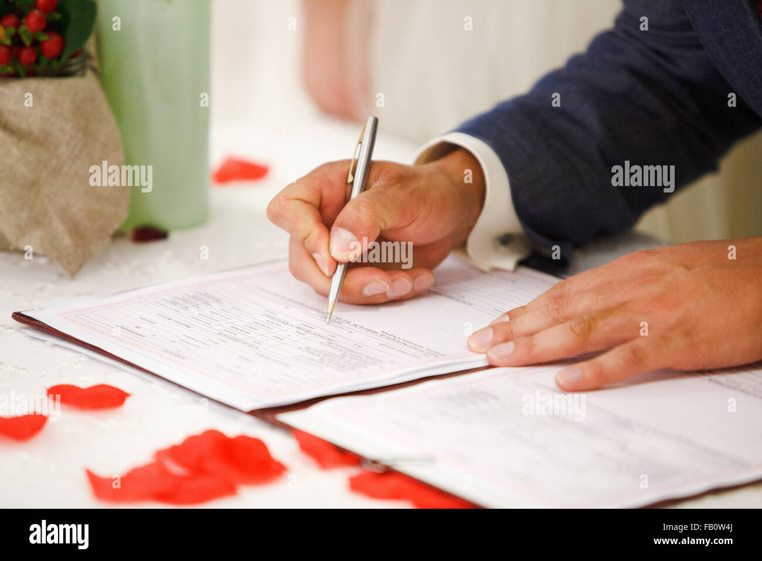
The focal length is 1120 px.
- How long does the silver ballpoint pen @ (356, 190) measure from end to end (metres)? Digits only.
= 0.128
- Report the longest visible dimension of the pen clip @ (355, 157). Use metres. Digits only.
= 0.037
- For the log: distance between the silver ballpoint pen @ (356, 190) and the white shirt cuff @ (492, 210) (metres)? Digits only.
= 0.109
